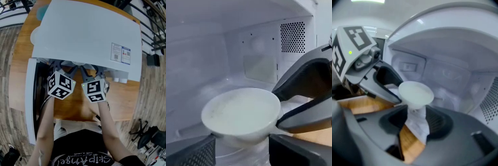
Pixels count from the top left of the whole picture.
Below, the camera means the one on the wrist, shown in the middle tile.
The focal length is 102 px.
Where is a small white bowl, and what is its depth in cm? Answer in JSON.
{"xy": [240, 112], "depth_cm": 11.1}
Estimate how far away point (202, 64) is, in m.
0.29
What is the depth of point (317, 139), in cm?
16.6
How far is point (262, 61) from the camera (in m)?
0.24
